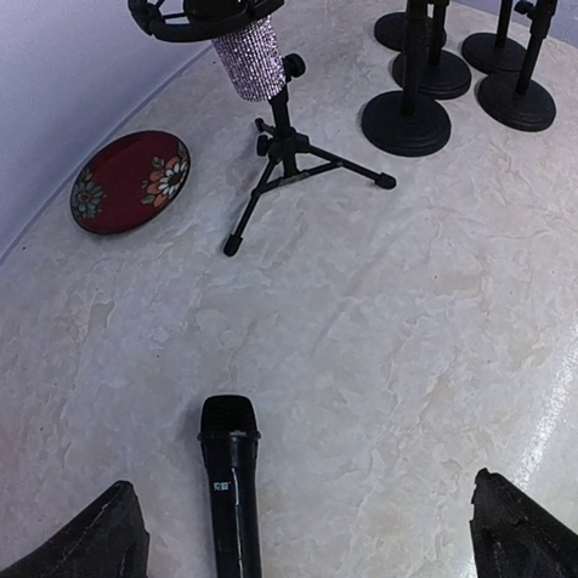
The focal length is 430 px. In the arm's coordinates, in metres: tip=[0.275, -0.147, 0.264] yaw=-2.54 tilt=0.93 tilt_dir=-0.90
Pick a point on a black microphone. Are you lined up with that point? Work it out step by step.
Black microphone: at (230, 436)
Going straight down, the gripper lands at: (341, 495)
Offset right in the image: about -0.080 m
Offset up in the image: about 0.046 m
Image right, in the arm's axes = (cos(yaw), sin(yaw)) = (cos(-2.54), sin(-2.54)) = (-0.824, -0.566)
Image up, in the arm's axes = (-sin(yaw), cos(yaw)) = (0.566, -0.824)
Move = offset right * image right + offset up * image up = -0.080 * (-0.824, -0.566) + 0.046 * (0.566, -0.824) = (0.092, 0.007) m
New position = tip + move = (0.275, -0.147) + (0.092, 0.007) = (0.367, -0.140) m
Distance to move = sqrt(0.092^2 + 0.007^2) = 0.092 m
Lined up (within 0.02 m)? 0.092 >= 0.02, so no
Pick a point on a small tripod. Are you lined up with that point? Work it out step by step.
Small tripod: at (283, 145)
Going straight down, the gripper lands at: (341, 495)
Offset right in the image: about -0.034 m
Offset up in the image: about 0.304 m
Image right, in the arm's axes = (cos(yaw), sin(yaw)) = (cos(-2.54), sin(-2.54)) = (-0.824, -0.566)
Image up, in the arm's axes = (-sin(yaw), cos(yaw)) = (0.566, -0.824)
Move = offset right * image right + offset up * image up = -0.034 * (-0.824, -0.566) + 0.304 * (0.566, -0.824) = (0.200, -0.231) m
New position = tip + move = (0.275, -0.147) + (0.200, -0.231) = (0.475, -0.378) m
Distance to move = sqrt(0.200^2 + (-0.231)^2) = 0.306 m
Lined up (within 0.02 m)? 0.306 >= 0.02, so no
